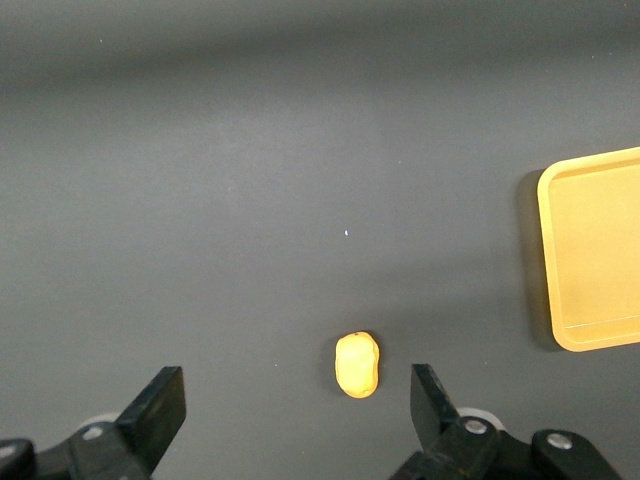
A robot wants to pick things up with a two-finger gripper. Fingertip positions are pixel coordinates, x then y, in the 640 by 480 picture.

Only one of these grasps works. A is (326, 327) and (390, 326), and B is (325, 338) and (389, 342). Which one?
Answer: B

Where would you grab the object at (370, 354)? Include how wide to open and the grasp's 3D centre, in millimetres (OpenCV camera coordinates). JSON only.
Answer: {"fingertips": [[329, 361], [383, 363]], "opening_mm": 76, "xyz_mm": [47, 168, 548]}

